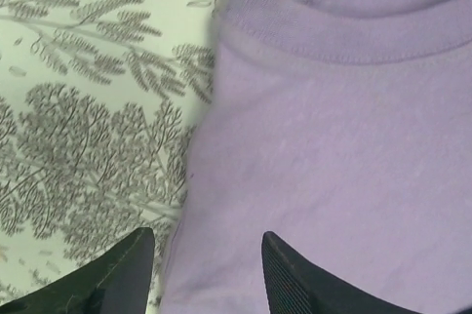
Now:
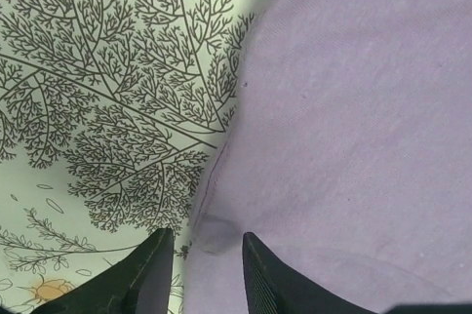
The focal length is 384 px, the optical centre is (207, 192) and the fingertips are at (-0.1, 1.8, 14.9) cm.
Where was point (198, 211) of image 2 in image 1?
[165, 268]
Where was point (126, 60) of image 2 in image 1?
[105, 160]
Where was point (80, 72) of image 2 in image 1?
[72, 169]
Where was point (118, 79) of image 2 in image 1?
[100, 173]
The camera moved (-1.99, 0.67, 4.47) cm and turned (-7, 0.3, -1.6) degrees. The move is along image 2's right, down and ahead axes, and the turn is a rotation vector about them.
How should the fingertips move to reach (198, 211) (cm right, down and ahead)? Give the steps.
In image 1: (165, 268)
Lens distortion: small
With the camera's turn undone = (165, 268) rotated by (7, -0.3, 1.6) degrees = (162, 219)
Parallax in x = 162 − 198 = -36 px
Pixels from centre = 162 − 207 = -45 px
Depth = (focal length × move right − pixels from centre × move ahead) / parallax = (384 × (-1.99) − (-45) × 4.47) / (-36) = (-764.16 − (-201.15)) / (-36) = -563.01 / (-36) = 15.6 cm
Right of the camera = (x − centre x) × depth / focal length = (198 − 207) × 15.6 / 384 = -0.4 cm
Down from the camera = (y − centre y) × depth / focal length = (211 − 192) × 15.6 / 384 = 0.8 cm
Offset = (right, down, depth) − fingertips = (-0.4, 0.8, 15.6) − (-0.1, 1.8, 14.9) = (-0.3, -1.0, 0.7) cm
Between the fingers? maybe
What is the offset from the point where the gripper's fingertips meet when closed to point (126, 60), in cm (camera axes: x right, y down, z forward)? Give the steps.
In image 1: (105, 160)
Lens distortion: small
With the camera's turn undone = (105, 160) rotated by (7, -0.3, 1.6) degrees = (103, 109)
Parallax in y = 109 − 60 = 49 px
Pixels from centre = 109 − 192 = -83 px
Depth = (focal length × move down − pixels from centre × move ahead) / parallax = (384 × 0.67 − (-83) × 4.47) / 49 = (257.28 − (-371.01)) / 49 = 628.29 / 49 = 12.8 cm
Right of the camera = (x − centre x) × depth / focal length = (126 − 207) × 12.8 / 384 = -2.7 cm
Down from the camera = (y − centre y) × depth / focal length = (60 − 192) × 12.8 / 384 = -4.4 cm
Offset = (right, down, depth) − fingertips = (-2.7, -4.4, 12.8) − (-0.1, 1.8, 14.9) = (-2.6, -6.2, -2.1) cm
Between the fingers? no
